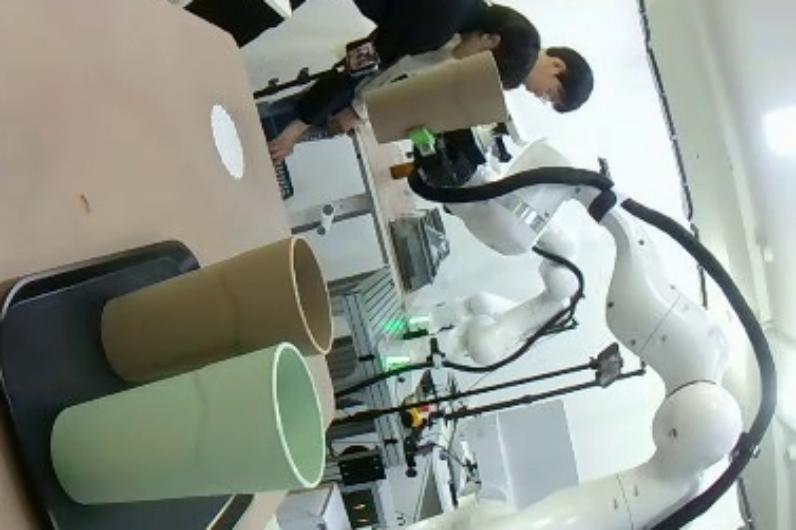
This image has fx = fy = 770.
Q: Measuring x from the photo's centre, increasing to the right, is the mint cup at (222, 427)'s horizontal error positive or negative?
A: negative
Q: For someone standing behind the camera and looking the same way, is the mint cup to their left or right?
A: left
